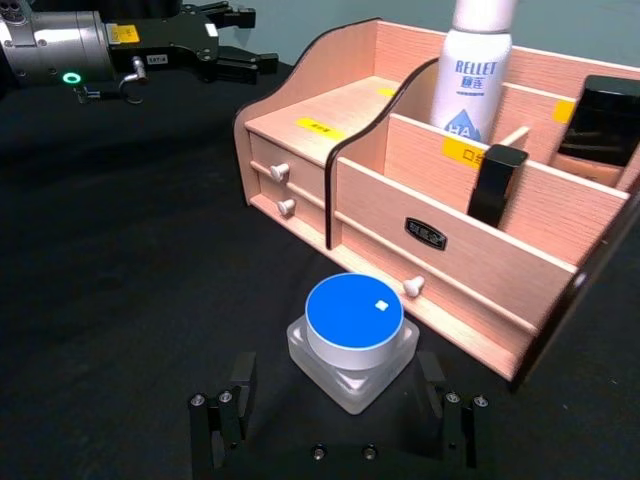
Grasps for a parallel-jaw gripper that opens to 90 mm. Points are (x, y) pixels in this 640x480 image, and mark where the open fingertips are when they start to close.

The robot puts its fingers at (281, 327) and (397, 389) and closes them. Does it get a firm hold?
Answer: Yes

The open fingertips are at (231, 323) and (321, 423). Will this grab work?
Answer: No

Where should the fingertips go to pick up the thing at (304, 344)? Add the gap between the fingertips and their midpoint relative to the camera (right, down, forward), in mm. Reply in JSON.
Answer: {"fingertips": [[301, 302], [421, 384]], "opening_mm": 89, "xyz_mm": [23, 59, 235]}

